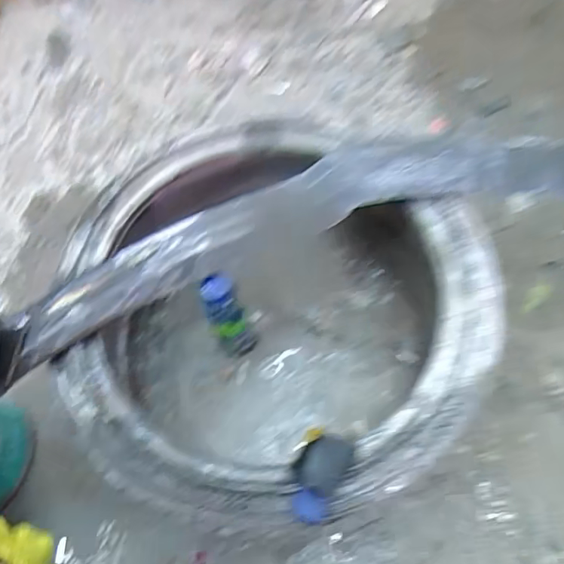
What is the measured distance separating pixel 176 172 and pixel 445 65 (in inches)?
26.80

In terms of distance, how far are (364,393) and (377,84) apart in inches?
26.21

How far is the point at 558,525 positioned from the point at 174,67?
1.190 m

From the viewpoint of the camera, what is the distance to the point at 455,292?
641mm

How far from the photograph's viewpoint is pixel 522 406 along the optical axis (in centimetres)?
77.2

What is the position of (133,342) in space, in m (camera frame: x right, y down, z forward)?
(-0.252, 0.103, 0.856)

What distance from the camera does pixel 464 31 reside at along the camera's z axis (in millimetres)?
1101

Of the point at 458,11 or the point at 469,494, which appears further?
the point at 458,11

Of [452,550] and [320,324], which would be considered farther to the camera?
[320,324]

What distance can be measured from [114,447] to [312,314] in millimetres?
411

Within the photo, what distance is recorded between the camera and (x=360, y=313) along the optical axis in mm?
873

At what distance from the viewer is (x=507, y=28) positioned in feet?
3.624

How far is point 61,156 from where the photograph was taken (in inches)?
41.04

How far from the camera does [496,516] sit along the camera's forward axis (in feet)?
2.373

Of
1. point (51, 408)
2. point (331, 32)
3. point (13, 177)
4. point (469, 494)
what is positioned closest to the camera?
point (469, 494)

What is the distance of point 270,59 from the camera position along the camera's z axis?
1.092m

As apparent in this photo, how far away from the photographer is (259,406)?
2.651ft

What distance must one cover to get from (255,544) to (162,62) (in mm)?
1066

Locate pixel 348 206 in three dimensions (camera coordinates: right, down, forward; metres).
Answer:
(0.091, -0.104, 0.687)

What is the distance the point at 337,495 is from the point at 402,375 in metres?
0.315

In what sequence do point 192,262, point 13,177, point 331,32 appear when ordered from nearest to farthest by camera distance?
point 192,262 < point 13,177 < point 331,32

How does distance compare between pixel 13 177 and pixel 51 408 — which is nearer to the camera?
pixel 51 408

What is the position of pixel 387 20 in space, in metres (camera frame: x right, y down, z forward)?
(0.242, -0.602, 1.158)
